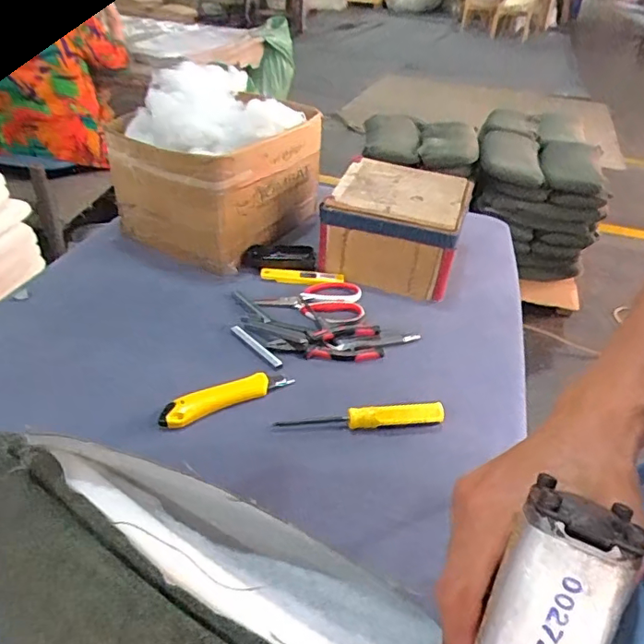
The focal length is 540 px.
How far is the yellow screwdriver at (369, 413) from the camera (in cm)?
62.9
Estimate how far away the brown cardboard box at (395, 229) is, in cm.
91.4
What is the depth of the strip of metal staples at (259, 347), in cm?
73.4
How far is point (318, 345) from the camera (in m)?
0.726
